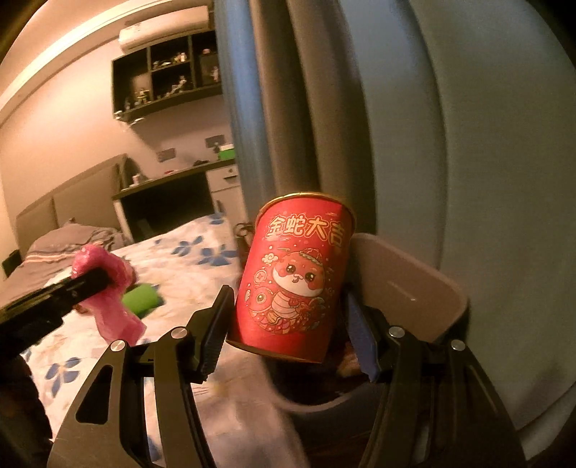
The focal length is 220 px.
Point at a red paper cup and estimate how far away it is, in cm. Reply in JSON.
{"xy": [292, 277], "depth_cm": 10.0}
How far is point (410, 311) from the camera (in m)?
0.279
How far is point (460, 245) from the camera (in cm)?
18.9
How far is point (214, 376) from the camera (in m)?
0.191
